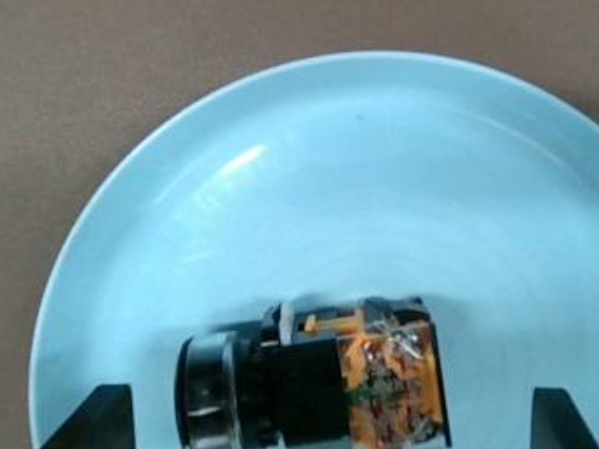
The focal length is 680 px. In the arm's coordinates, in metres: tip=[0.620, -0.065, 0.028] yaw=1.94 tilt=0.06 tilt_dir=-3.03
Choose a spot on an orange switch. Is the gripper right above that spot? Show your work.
Orange switch: at (336, 381)
Spot straight below the gripper: (332, 422)
Error right in the image: about 0.001 m
Error up in the image: about 0.010 m
Image right, in the arm's axes = (cos(yaw), sin(yaw)) = (cos(1.94), sin(1.94)) = (-0.361, 0.933)
Image up, in the arm's axes = (-sin(yaw), cos(yaw)) = (-0.933, -0.361)
Move = error right * image right + error up * image up = 0.001 * (-0.361, 0.933) + 0.010 * (-0.933, -0.361) = (-0.010, -0.003) m
Target = tip + move = (0.620, -0.065) + (-0.010, -0.003) = (0.610, -0.068) m
Length of the move = sqrt((-0.010)^2 + (-0.003)^2) = 0.010 m
Lined up (within 0.02 m)? 0.010 < 0.02, so yes
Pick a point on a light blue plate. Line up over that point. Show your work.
Light blue plate: at (387, 147)
Spot straight below the gripper: (332, 422)
Error right in the image: about 0.015 m
Error up in the image: about 0.068 m
Image right, in the arm's axes = (cos(yaw), sin(yaw)) = (cos(1.94), sin(1.94)) = (-0.361, 0.933)
Image up, in the arm's axes = (-sin(yaw), cos(yaw)) = (-0.933, -0.361)
Move = error right * image right + error up * image up = 0.015 * (-0.361, 0.933) + 0.068 * (-0.933, -0.361) = (-0.069, -0.011) m
Target = tip + move = (0.620, -0.065) + (-0.069, -0.011) = (0.551, -0.076) m
Length of the move = sqrt((-0.069)^2 + (-0.011)^2) = 0.070 m
Lined up before moving (within 0.02 m)? 0.070 >= 0.02, so no
